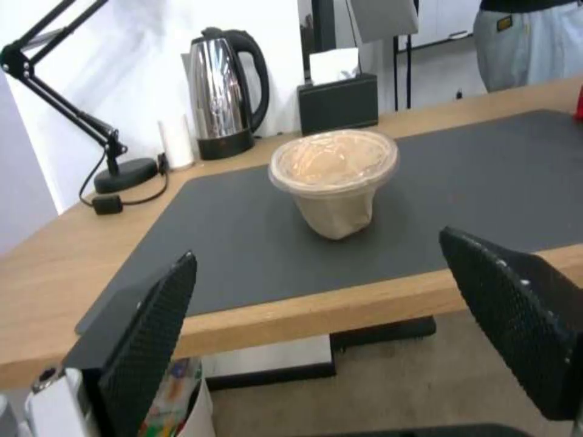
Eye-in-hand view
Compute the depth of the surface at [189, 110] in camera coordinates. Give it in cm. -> The camera is 85.8 centimeters from the surface at [189, 110].
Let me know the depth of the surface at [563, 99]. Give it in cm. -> Roughly 64.3 centimeters.
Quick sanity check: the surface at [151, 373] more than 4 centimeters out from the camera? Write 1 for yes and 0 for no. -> 1
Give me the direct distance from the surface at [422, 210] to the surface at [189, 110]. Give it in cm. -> 71.6 centimeters
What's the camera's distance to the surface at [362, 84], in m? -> Close to 0.723 meters.
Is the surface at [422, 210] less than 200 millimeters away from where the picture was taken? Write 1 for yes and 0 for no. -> 0
